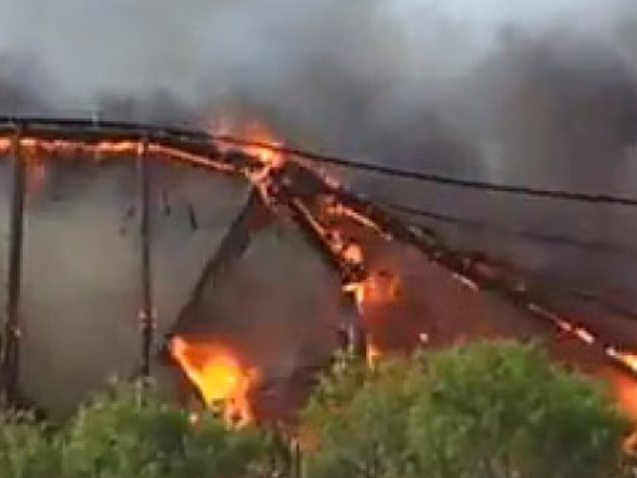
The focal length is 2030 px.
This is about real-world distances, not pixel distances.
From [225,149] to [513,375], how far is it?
61.5 feet

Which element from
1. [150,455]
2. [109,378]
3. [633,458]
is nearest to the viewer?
[150,455]

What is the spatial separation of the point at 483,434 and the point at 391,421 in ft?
10.8

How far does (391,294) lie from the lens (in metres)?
61.7

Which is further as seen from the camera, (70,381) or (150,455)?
(70,381)

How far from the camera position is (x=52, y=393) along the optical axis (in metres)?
57.0

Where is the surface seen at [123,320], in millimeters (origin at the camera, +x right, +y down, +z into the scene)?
(-5465, 2277, 56793)

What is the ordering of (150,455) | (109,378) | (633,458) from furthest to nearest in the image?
(109,378) → (633,458) → (150,455)

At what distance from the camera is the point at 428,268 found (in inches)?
2440

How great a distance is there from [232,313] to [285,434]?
44.5 ft

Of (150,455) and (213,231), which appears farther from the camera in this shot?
(213,231)

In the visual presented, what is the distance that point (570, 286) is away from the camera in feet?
207

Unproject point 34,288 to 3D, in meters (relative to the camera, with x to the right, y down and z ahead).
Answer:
(-8.00, 1.41, 57.05)

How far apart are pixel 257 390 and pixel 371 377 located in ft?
38.9

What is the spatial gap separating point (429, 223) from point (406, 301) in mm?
2561

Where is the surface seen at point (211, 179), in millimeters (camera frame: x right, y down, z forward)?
(-3131, -1756, 59610)

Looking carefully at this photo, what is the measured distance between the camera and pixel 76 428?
128ft

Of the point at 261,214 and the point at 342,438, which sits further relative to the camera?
the point at 261,214

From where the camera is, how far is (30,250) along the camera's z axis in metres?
57.1

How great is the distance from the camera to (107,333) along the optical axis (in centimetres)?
5682

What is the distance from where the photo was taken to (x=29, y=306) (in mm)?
57253

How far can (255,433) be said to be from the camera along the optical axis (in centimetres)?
4117

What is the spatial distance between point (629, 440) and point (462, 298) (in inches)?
719
